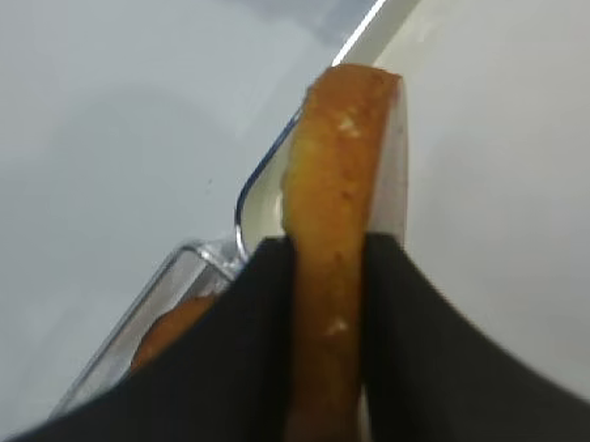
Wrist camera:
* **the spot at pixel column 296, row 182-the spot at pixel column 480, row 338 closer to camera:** the spot at pixel column 480, row 338
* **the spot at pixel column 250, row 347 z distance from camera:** 8 cm
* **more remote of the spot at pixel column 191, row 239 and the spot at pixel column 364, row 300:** the spot at pixel column 191, row 239
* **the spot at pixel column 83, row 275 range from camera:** 33 cm
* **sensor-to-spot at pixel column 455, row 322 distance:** 9 cm
